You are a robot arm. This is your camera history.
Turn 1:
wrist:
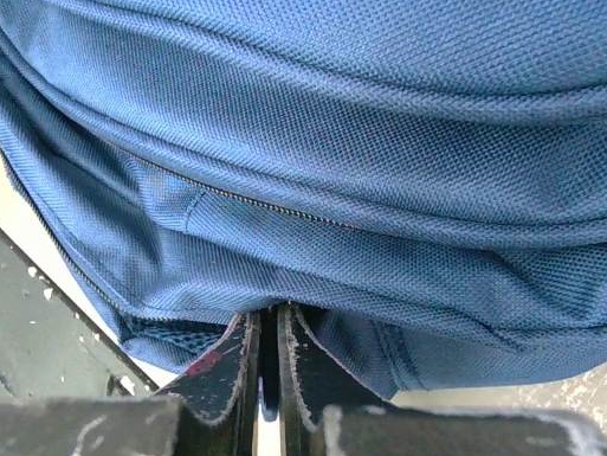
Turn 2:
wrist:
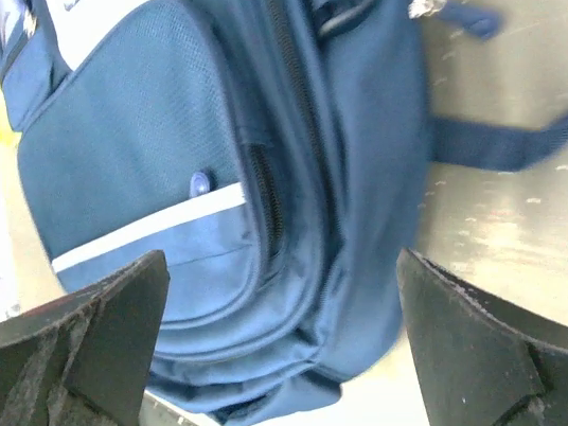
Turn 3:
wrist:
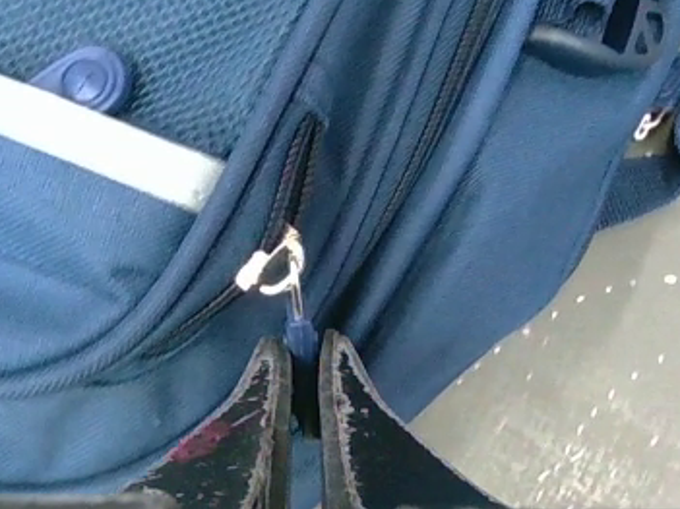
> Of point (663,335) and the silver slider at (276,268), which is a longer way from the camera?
That would be point (663,335).
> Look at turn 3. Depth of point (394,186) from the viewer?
14.6 cm from the camera.
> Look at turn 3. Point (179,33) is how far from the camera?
Estimated at 12.4 cm.
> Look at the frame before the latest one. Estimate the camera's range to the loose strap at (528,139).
I'd estimate 19.2 cm.
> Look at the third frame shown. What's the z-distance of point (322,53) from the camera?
Somewhere near 12.7 cm.
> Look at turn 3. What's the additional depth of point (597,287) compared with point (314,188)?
Looks like 8.3 cm.
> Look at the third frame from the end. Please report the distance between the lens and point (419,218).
Around 10.9 cm.
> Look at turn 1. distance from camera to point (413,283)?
It's 11.6 cm away.
